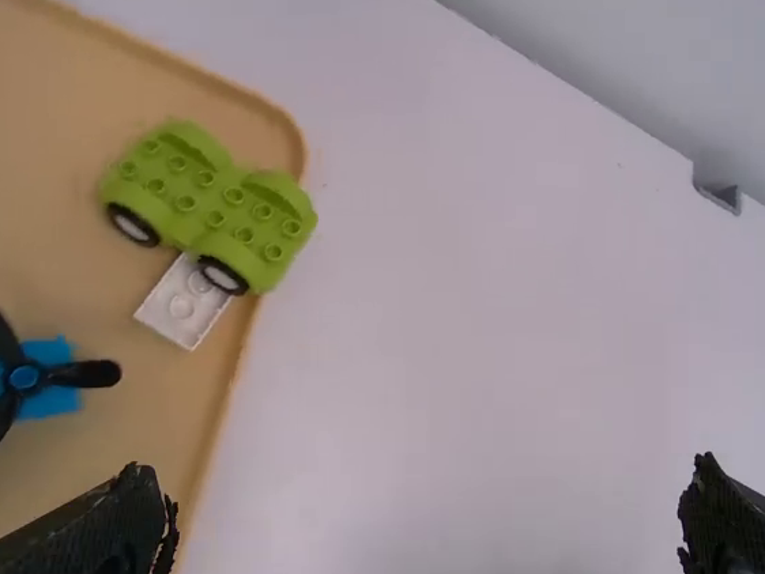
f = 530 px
**Is the black propeller @ 25,377 beyond where the jaws end up after a 6 cm advance along their pointing direction? Answer in JSON.**
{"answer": true}

**tcp to the white block @ 183,302 along the approach axis, how far
I need it in cm. A rough figure will do. Answer in JSON.**
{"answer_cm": 16}

**So is the white block @ 183,302 left of the fingers, or right of them? Answer in JSON.**
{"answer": "left"}

**Lateral offset direction of the black propeller @ 25,377 relative to the TCP: left or right? Answer in JSON.**
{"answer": "left"}

